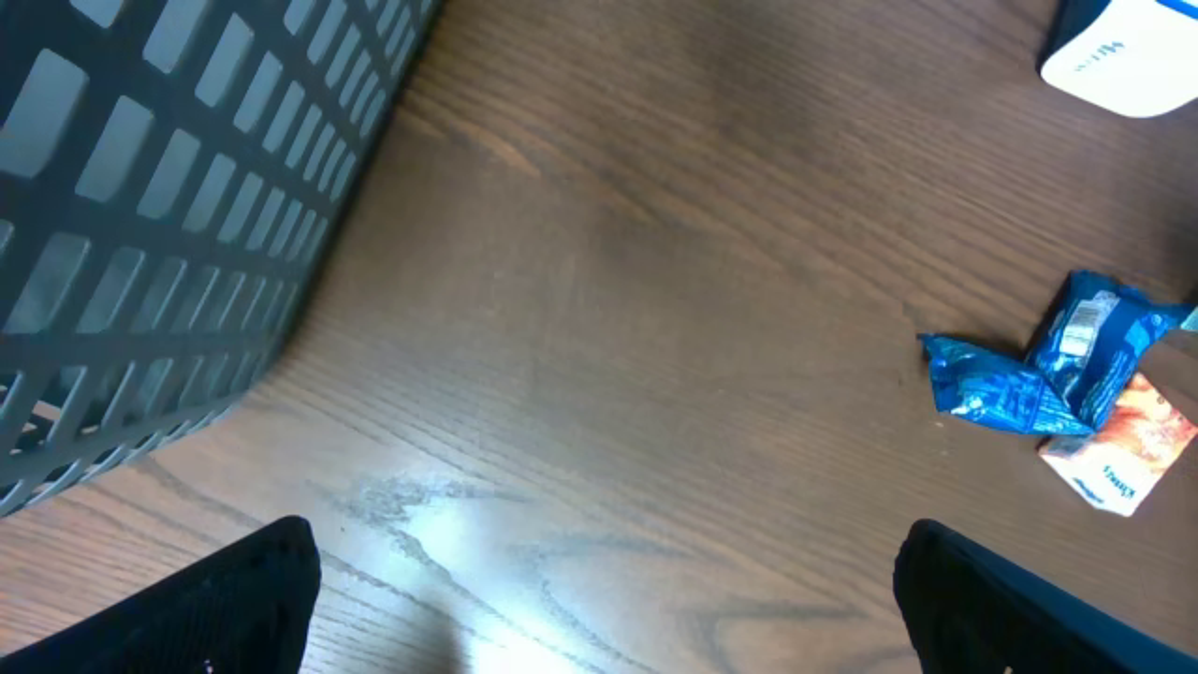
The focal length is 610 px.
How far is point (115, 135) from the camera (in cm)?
15.1
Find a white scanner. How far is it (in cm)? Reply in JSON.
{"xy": [1120, 62], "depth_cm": 36.0}
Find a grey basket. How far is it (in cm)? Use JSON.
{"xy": [193, 109], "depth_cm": 17.6}
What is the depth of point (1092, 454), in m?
0.366
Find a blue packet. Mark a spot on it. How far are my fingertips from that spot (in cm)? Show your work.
Where the fingertips would meet: at (596, 553), depth ≈ 9.5 cm
Blue packet: at (993, 390), depth ≈ 35.2 cm
Ahead = object depth - fingertip depth = 35.2 - 9.5 = 25.7 cm
Right of the fingertips ≈ 22.9 cm
Down from the fingertips ≈ -0.3 cm
Straight-line distance = √(ahead² + right² + down²) = √(25.7² + 22.9² + (-0.3)²) = 34.4 cm
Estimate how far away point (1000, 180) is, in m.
0.394
